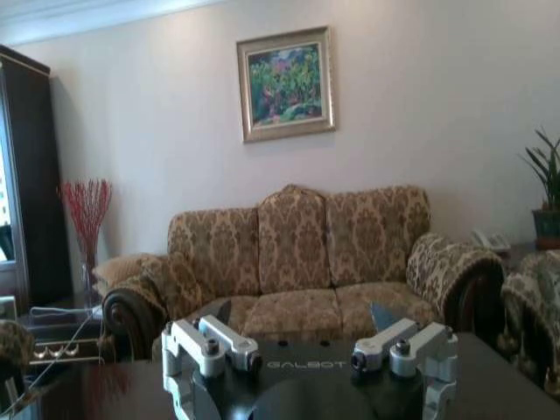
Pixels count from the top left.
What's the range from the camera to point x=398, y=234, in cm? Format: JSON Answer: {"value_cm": 206.1}
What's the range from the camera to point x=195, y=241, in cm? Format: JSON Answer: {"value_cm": 225.6}
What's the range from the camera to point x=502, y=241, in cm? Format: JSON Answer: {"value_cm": 207.5}
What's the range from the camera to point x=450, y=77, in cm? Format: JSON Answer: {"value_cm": 231.1}
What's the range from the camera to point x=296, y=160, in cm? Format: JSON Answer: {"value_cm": 248.1}
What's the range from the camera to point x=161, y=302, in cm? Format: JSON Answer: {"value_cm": 181.5}
